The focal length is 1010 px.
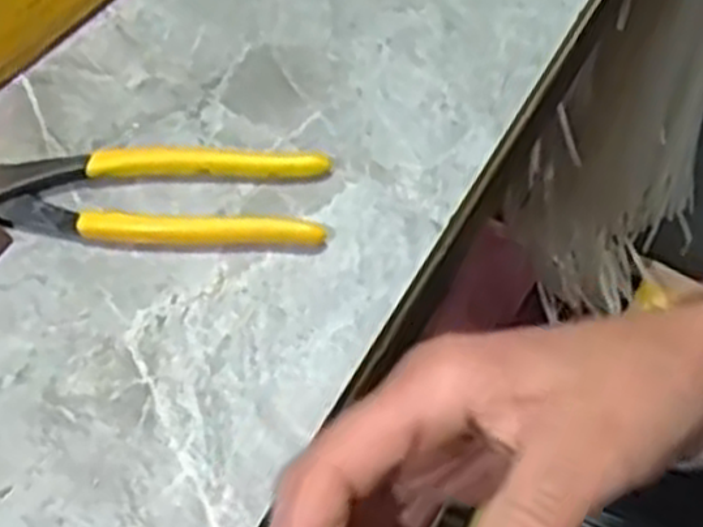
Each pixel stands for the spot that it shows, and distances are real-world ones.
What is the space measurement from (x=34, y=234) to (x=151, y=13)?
5.80 inches

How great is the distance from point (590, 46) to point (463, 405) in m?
0.67

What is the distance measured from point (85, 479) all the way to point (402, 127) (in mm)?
215

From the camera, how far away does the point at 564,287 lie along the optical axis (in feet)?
3.84

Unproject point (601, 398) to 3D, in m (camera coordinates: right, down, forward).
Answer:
(0.070, 0.038, 0.284)

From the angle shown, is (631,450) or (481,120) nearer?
(631,450)

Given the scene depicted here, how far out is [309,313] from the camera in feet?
1.38

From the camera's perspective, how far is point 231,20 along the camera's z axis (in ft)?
1.71

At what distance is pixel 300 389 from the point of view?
40.0cm

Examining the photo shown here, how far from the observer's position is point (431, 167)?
46.3 centimetres

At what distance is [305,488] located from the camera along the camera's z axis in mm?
277

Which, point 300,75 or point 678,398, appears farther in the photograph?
point 300,75

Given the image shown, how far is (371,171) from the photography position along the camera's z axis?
0.46 metres

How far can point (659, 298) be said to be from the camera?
1.33 metres

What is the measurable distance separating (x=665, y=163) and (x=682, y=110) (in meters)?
0.07

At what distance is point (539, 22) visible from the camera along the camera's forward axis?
0.51 meters

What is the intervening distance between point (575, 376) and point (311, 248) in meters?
0.17

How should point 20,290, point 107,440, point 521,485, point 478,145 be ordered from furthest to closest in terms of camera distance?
point 478,145, point 20,290, point 107,440, point 521,485

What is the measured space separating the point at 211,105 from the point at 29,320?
0.452 ft

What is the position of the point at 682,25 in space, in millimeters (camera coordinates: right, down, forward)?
(306, -220, 940)

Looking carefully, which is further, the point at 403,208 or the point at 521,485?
the point at 403,208

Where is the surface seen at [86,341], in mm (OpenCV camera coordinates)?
(-109, 32, 414)

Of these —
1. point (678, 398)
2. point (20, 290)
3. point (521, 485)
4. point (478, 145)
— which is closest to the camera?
point (521, 485)
